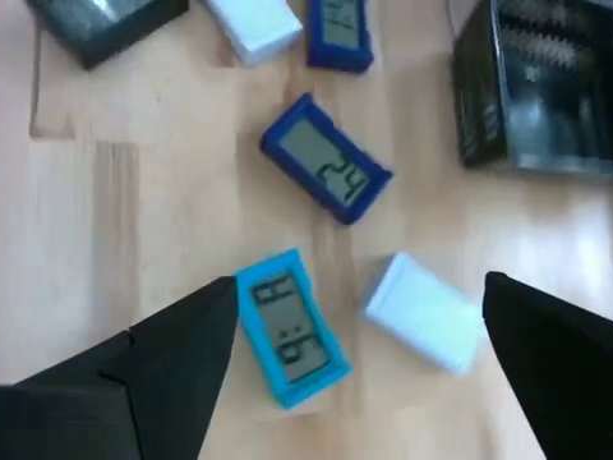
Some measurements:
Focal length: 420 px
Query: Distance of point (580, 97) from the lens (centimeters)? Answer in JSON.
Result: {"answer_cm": 28.4}
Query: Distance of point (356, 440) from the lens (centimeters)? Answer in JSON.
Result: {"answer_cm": 19.9}
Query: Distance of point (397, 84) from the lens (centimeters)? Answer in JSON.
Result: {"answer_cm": 24.3}
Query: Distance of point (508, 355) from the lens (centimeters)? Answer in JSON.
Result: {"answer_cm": 9.1}
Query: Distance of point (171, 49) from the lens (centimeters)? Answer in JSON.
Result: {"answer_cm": 20.9}
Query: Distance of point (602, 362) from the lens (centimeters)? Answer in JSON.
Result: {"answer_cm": 6.4}
